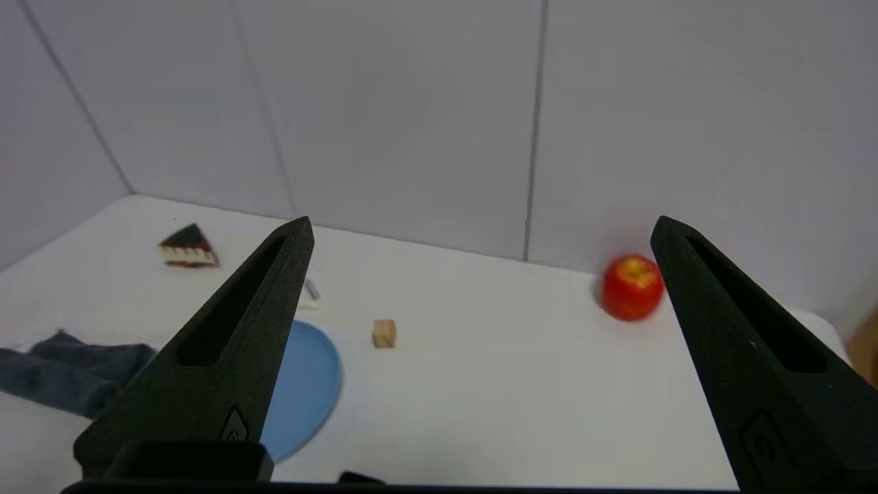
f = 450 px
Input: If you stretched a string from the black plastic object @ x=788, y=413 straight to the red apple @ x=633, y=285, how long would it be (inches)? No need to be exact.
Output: 20 inches.
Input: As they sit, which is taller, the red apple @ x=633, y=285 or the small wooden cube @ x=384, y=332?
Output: The red apple.
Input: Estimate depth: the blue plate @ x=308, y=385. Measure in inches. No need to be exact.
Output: 20 inches.
